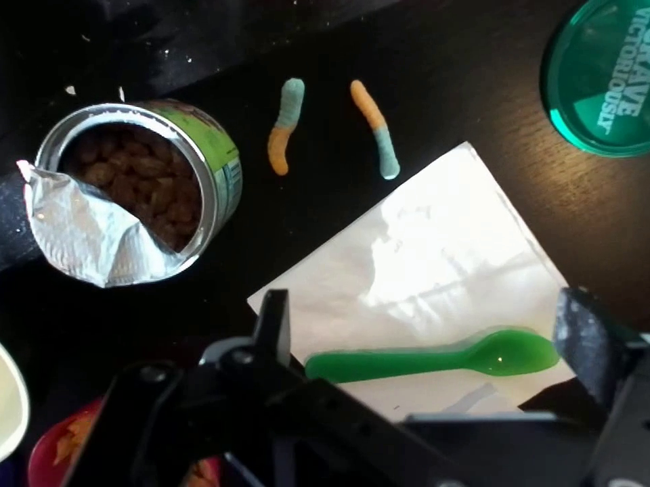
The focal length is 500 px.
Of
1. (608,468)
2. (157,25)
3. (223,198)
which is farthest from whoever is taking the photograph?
(157,25)

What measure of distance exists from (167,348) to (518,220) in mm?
235

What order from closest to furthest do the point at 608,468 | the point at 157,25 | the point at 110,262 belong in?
the point at 608,468, the point at 110,262, the point at 157,25

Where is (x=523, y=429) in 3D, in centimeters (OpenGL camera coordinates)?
(3.7, -3.5, -9.2)

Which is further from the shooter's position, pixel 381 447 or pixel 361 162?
pixel 361 162

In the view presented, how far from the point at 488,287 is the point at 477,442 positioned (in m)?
0.225

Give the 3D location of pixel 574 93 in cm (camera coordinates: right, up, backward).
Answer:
(13.2, 8.0, -26.1)

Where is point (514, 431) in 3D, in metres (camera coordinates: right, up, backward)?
(0.035, -0.035, -0.092)

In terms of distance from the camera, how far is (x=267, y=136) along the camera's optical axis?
0.283 meters

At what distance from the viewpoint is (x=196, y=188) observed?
0.836 ft

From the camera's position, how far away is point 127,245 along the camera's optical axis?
0.759 ft

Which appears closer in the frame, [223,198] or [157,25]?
[223,198]

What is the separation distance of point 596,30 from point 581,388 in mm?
215

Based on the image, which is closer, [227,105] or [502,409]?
[227,105]

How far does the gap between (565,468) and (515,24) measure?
23.9cm

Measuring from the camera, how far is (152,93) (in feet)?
0.917

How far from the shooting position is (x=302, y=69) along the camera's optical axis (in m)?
0.271

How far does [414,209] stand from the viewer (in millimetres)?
290

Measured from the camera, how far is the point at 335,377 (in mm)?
322

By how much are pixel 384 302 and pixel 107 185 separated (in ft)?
0.560

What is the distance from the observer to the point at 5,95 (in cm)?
28.5

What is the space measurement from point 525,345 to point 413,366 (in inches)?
2.74

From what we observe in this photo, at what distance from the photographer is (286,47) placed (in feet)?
0.878
